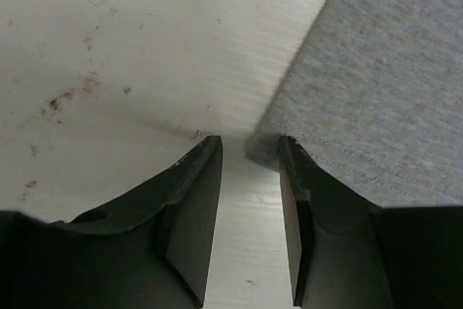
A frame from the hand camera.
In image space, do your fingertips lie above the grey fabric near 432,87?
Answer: no
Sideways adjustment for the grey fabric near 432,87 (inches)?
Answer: right 3.1 inches
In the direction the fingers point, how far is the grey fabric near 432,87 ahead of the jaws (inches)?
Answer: 1.1 inches
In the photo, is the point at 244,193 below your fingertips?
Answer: yes
